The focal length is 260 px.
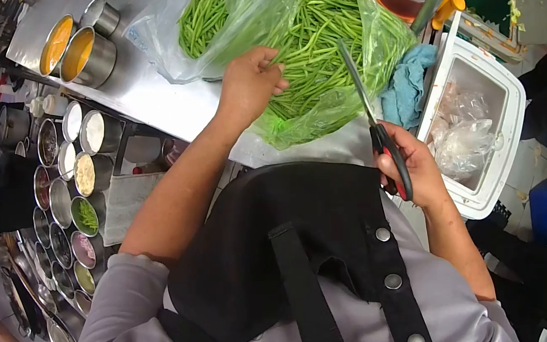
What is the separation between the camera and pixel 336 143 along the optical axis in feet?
1.490

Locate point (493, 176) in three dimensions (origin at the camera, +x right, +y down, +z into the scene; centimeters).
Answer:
(60.9, 1.9, 52.6)

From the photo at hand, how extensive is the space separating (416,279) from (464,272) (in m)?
0.197

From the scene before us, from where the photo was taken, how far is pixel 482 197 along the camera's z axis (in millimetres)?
542

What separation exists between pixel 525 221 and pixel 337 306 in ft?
5.823

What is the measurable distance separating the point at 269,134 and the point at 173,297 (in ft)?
1.000

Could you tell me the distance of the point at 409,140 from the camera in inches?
12.06

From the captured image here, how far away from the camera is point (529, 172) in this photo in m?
1.026

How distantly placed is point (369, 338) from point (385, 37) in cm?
44.8

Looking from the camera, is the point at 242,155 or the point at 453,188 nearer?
the point at 242,155

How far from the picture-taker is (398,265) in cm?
19.3

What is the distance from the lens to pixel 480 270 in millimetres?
271

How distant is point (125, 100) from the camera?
1.787 feet

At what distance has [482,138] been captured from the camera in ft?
1.702

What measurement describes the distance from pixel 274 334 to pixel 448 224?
28.0cm

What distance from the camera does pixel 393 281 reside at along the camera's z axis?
176mm

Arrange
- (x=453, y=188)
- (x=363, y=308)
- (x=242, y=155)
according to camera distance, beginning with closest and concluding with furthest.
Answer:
(x=363, y=308) < (x=242, y=155) < (x=453, y=188)

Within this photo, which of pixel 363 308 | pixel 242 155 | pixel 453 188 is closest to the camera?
pixel 363 308

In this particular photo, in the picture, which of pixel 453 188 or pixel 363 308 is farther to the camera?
pixel 453 188

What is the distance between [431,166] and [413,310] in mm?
207

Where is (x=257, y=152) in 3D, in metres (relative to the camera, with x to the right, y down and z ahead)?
(-0.029, -0.034, 0.483)

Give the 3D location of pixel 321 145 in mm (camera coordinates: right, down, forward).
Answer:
(85, -45, 458)
